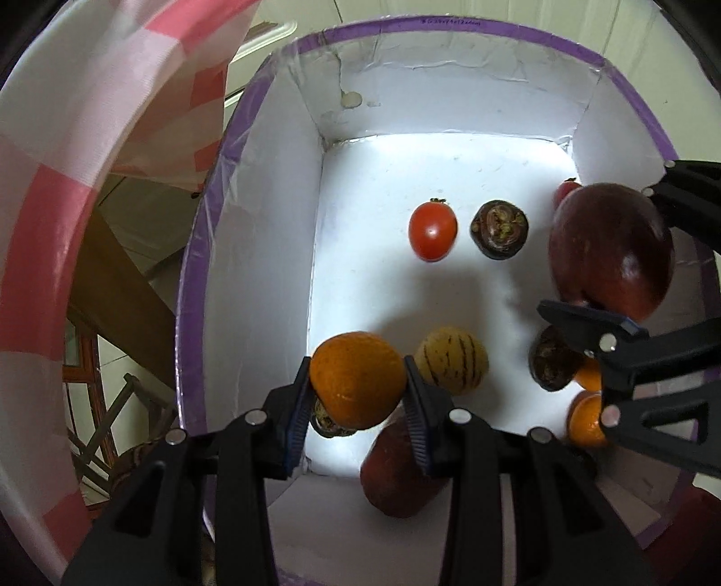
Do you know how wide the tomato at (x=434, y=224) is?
3.3 centimetres
